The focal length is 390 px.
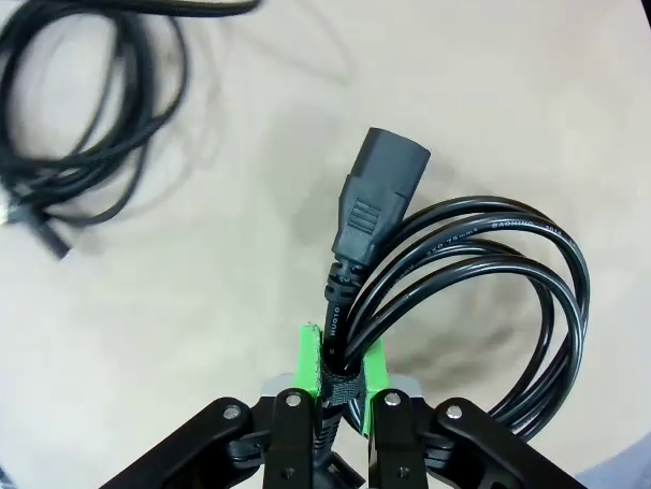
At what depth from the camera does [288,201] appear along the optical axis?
0.563 feet

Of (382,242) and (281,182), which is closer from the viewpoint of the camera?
(382,242)

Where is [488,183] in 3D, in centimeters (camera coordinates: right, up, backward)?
(7.4, 2.8, -16.6)

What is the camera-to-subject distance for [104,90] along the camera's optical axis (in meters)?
0.158

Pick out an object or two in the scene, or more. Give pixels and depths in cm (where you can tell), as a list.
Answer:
- power cord [465,242]
- plug [364,215]: 12.5 cm

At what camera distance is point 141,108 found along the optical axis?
0.153m

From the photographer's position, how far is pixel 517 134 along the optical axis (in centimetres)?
15.9

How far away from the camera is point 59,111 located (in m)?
0.161

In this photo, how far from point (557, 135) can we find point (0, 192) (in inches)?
11.97

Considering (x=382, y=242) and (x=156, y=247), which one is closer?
(x=382, y=242)

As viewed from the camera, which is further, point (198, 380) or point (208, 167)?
point (198, 380)

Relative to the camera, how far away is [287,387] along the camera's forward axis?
0.360ft

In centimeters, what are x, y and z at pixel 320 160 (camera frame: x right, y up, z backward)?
(-0.2, 3.6, -16.6)

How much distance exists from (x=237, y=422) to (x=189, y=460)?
0.017 m

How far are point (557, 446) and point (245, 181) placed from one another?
259 millimetres

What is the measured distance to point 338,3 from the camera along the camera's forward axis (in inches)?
5.76

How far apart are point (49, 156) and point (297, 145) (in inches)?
5.27

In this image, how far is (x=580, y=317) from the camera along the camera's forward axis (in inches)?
5.15
